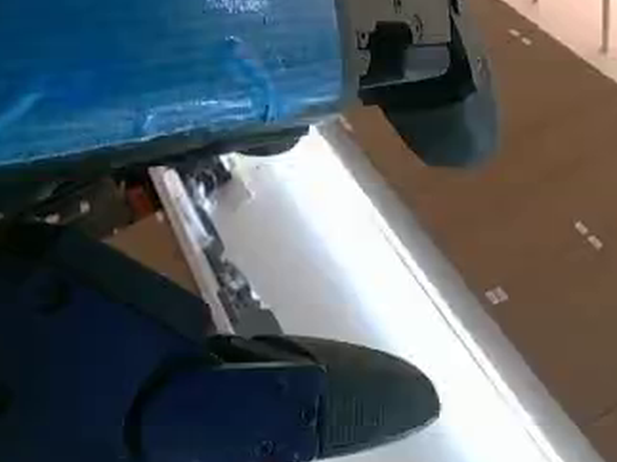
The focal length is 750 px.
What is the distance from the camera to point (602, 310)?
6.077 feet

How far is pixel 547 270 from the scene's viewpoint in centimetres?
198.8

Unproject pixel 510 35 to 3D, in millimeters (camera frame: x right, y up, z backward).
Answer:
(743, 716, -2716)

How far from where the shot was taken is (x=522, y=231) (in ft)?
6.880

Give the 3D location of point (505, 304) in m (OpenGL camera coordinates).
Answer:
(0.526, -0.197, -1.970)

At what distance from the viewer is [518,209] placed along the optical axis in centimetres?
215.9

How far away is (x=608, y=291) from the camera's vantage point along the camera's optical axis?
74.17 inches

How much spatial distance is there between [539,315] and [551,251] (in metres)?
0.214

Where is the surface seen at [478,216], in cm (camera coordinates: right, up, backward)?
(50.3, 4.1, -219.0)

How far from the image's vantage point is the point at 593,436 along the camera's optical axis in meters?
1.665

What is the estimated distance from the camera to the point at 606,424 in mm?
1668

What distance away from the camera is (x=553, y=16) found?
3104 mm

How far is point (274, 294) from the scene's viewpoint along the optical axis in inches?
99.84
